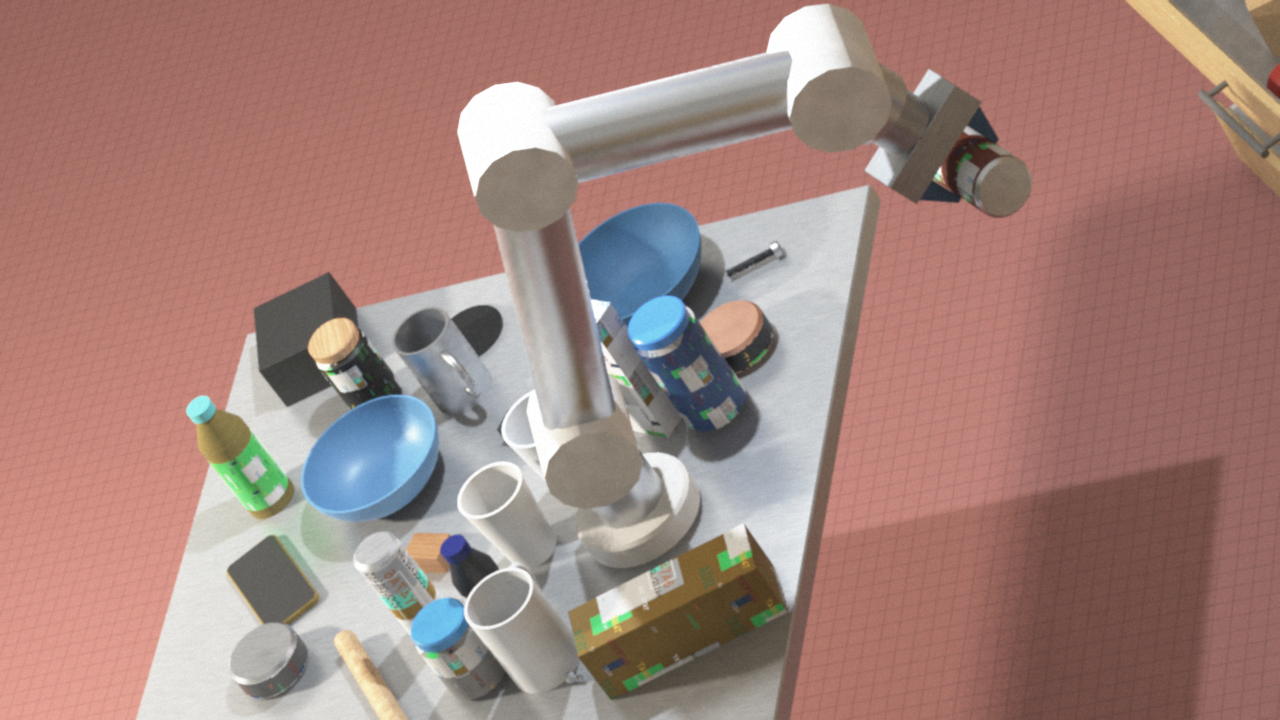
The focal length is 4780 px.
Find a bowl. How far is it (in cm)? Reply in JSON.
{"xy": [372, 459], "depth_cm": 540.1}
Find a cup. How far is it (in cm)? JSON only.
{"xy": [507, 514], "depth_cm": 509.3}
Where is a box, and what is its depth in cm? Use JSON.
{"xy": [294, 334], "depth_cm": 552.6}
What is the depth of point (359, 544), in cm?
510.5
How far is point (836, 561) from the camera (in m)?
5.898
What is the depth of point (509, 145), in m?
4.730
